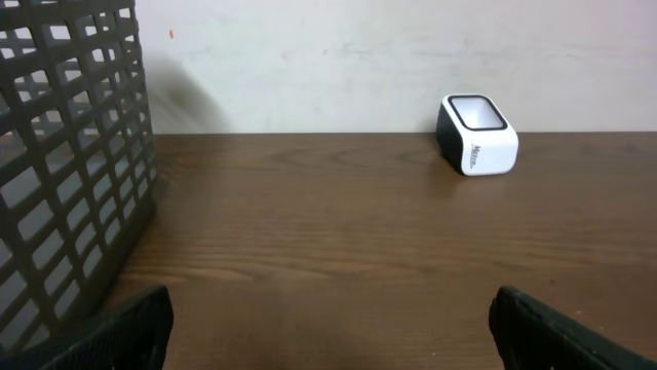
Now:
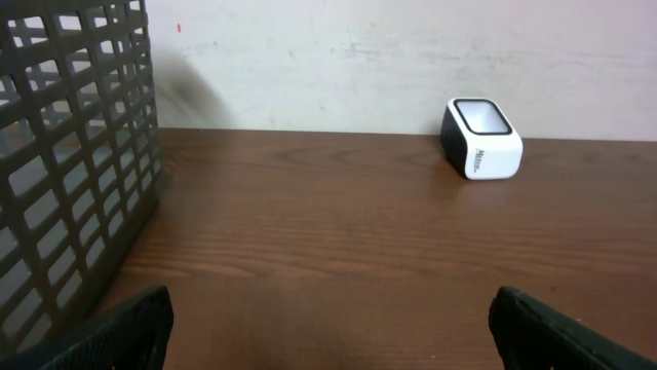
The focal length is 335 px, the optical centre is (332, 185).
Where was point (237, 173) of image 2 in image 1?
[234, 177]
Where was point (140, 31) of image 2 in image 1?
[131, 38]
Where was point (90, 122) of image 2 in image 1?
[84, 131]
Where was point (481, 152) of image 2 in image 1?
[477, 148]
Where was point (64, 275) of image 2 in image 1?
[61, 286]
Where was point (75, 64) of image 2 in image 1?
[67, 73]
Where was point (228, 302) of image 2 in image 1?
[227, 306]
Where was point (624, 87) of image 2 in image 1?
[618, 79]
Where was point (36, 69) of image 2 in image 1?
[28, 79]
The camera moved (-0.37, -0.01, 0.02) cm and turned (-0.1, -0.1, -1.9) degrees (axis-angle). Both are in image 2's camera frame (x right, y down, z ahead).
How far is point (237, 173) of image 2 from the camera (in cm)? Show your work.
In image 1: (234, 177)
Lens distortion: small
With the camera's turn undone = (234, 177) rotated by (0.1, 0.1, 1.9) degrees = (235, 173)
Shift in x = 235 − 237 = -2 px, too small to triangulate
Depth ≈ 47.8 cm
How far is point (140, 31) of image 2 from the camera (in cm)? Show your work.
In image 1: (131, 38)
Lens distortion: small
With the camera's turn undone = (131, 38) rotated by (0.1, 0.1, 1.9) degrees = (137, 31)
Shift in x = 137 − 140 = -3 px, too small to triangulate
Depth ≈ 34.9 cm
